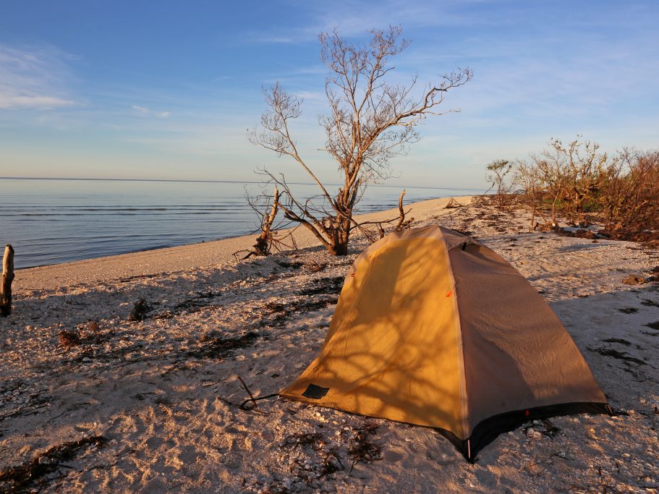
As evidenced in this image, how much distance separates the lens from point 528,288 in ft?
15.9

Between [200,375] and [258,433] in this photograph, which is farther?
[200,375]

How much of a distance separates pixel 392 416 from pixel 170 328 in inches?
181

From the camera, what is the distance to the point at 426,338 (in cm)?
445

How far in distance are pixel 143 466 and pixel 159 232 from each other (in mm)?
23669

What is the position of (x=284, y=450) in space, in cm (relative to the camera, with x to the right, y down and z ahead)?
(-41, 188, 398)

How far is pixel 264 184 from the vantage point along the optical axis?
14.3 metres

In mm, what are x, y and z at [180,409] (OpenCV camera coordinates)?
(-1636, 1779, 4737)

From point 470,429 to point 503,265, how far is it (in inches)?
74.6

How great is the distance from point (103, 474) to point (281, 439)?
1.54 metres

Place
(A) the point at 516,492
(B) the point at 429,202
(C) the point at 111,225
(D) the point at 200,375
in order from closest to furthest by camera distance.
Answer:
(A) the point at 516,492, (D) the point at 200,375, (C) the point at 111,225, (B) the point at 429,202

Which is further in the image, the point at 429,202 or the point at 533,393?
the point at 429,202

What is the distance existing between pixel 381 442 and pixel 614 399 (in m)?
2.68

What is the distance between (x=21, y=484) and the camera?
11.7 feet

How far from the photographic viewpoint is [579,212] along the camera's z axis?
17493 mm

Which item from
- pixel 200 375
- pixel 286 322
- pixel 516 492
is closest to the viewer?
pixel 516 492

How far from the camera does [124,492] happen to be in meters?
3.47

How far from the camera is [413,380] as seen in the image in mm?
4399

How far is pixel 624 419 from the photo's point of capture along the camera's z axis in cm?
431

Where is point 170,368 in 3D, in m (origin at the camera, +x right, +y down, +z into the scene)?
(-2.12, 1.62, 5.74)

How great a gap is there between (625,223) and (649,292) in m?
8.69

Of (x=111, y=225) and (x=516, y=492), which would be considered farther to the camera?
(x=111, y=225)

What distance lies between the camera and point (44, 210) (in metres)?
34.9
